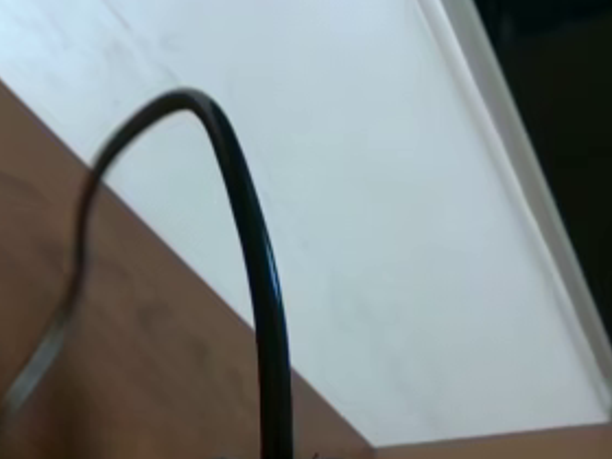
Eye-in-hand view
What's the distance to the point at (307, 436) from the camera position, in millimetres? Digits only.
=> 958
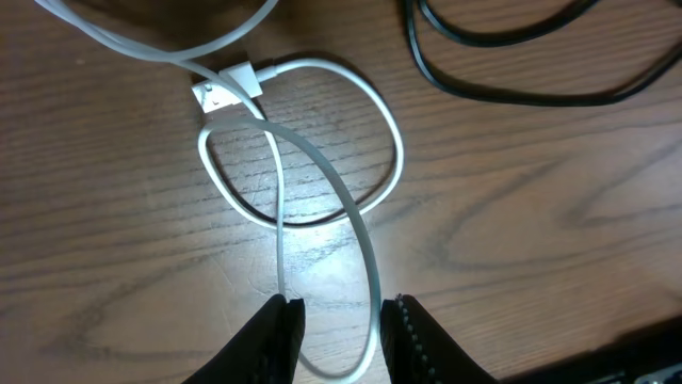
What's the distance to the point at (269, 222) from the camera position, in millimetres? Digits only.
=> 175
